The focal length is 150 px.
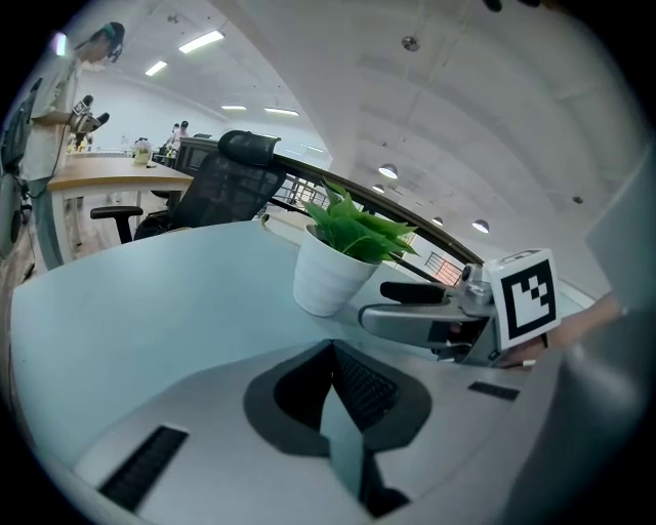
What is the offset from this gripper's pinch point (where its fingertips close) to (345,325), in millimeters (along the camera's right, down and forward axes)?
(18, 34, 97)

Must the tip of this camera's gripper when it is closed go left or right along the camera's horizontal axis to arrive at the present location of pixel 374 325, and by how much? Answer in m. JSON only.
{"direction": "right", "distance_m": 0.033}

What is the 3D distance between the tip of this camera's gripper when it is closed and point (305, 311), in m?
0.098

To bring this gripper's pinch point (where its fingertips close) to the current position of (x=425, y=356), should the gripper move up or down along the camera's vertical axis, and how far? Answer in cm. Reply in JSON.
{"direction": "down", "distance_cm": 9.4}

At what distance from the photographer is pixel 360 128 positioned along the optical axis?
374.9cm

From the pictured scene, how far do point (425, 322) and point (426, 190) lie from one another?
22.562 feet

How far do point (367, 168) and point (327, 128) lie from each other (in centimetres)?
345.5

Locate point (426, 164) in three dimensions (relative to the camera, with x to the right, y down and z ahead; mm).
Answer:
(3049, -3026, 3792)

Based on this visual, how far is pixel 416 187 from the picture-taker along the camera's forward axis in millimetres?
5299

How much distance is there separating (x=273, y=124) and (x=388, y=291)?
6.198 meters

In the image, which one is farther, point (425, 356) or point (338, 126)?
point (338, 126)

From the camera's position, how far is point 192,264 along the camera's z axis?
17.3 centimetres

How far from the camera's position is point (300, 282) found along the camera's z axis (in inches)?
7.58

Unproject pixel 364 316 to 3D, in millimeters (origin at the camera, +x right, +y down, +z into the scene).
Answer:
(33, 47, 130)

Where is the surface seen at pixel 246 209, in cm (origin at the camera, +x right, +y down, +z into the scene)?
(-33.4, -22.1, 57.9)

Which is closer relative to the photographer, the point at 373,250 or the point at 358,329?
the point at 373,250

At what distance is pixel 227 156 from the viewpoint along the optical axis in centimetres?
59.5

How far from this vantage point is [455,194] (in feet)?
13.745

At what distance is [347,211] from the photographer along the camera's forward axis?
18.8 centimetres

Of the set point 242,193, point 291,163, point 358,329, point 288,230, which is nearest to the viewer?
point 358,329

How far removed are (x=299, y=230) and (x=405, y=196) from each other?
22.004ft

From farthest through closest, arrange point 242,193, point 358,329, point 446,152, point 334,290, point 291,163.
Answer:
point 446,152
point 291,163
point 242,193
point 358,329
point 334,290

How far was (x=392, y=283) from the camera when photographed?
22.4cm

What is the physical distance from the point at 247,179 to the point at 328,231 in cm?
62.8

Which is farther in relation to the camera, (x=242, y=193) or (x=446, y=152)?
(x=446, y=152)

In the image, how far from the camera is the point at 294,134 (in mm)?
4112

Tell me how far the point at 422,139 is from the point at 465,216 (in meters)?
3.596
